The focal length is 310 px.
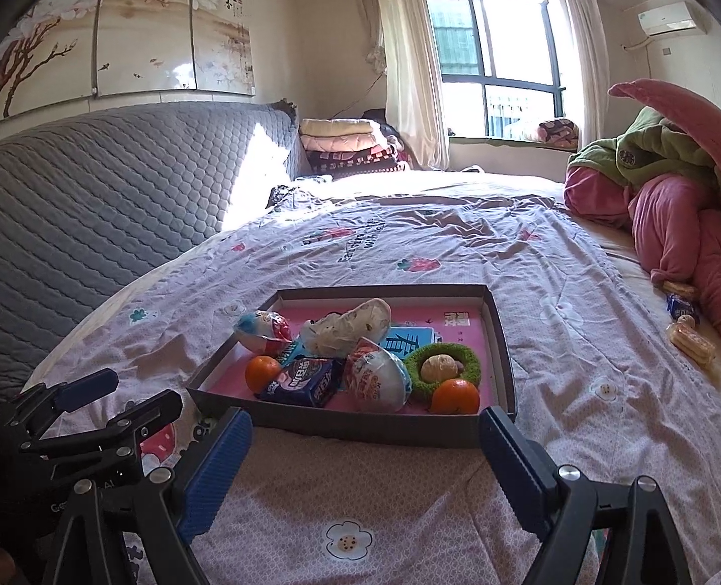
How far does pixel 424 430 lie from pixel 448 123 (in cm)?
335.8

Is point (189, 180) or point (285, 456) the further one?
point (189, 180)

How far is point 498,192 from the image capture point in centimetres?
96.6

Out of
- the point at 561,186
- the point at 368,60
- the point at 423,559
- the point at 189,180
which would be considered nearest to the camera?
the point at 423,559

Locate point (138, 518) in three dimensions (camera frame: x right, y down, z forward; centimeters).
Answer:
(-5.3, 5.1, 4.3)

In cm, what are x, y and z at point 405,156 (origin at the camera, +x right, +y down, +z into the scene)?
(33.5, -104.1, 217.7)

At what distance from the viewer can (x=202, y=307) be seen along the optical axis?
0.465 metres

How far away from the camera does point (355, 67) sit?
229.7 centimetres

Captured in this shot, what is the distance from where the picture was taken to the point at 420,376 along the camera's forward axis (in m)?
0.266

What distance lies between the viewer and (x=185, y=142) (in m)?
0.907

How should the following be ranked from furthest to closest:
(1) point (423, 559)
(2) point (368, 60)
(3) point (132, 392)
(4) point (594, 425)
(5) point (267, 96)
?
(2) point (368, 60) > (5) point (267, 96) > (3) point (132, 392) > (4) point (594, 425) > (1) point (423, 559)

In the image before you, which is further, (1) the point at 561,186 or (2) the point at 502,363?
(1) the point at 561,186

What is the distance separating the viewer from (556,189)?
1067mm

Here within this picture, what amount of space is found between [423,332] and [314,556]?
262mm

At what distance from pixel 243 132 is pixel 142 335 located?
1.188 m

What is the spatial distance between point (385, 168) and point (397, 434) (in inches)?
75.66

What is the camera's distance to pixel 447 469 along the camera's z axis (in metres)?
0.192

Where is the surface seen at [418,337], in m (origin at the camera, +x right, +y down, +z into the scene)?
(0.066, 0.051, 0.346)

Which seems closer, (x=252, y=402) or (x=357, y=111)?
(x=252, y=402)

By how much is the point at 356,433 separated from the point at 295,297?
0.885ft

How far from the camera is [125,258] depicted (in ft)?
2.196

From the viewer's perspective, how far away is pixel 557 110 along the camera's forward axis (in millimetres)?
2534

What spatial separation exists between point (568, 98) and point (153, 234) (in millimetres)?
3701
